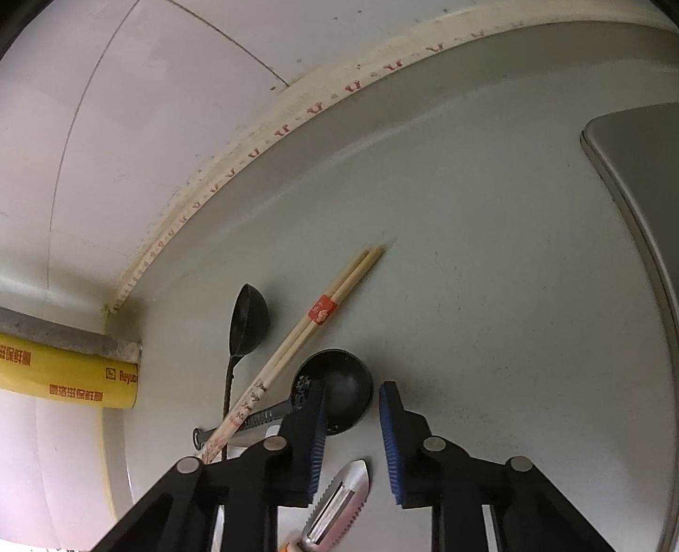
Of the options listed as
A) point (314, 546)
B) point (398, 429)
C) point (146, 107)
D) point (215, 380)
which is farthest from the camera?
point (215, 380)

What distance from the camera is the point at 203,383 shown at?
22.7 cm

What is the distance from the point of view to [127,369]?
1.133 ft

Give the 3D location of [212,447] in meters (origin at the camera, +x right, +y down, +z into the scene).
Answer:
(-0.091, 0.117, 0.161)

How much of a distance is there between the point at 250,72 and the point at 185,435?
317 mm

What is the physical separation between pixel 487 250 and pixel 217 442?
0.664ft

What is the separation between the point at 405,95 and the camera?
0.512ft

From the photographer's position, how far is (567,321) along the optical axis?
0.303 ft

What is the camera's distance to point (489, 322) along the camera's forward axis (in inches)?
4.47

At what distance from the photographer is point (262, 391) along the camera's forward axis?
160 mm

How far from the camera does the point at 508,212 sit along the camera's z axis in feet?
0.401

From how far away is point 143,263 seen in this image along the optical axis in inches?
11.80

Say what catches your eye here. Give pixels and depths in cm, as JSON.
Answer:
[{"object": "peeler blade", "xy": [340, 503], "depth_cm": 11.8}, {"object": "chopsticks", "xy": [317, 315], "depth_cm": 15.7}]

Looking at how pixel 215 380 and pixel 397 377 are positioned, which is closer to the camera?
pixel 397 377

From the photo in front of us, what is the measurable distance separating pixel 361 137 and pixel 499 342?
0.520 ft

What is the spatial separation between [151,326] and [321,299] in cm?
33.0

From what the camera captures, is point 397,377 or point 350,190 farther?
point 350,190

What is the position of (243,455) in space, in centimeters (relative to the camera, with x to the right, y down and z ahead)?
(-2.8, 5.0, 6.7)
